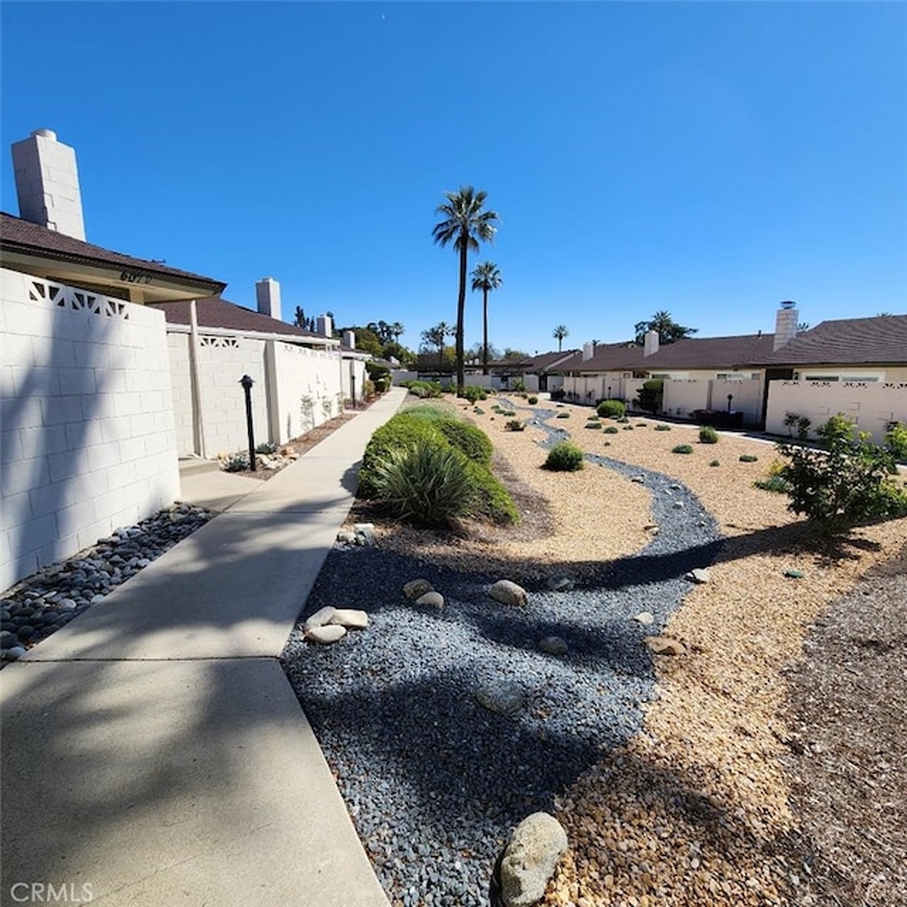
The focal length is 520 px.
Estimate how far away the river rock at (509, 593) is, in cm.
470.7
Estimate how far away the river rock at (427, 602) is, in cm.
430.1
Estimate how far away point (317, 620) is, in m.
3.725
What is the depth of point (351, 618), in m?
3.732
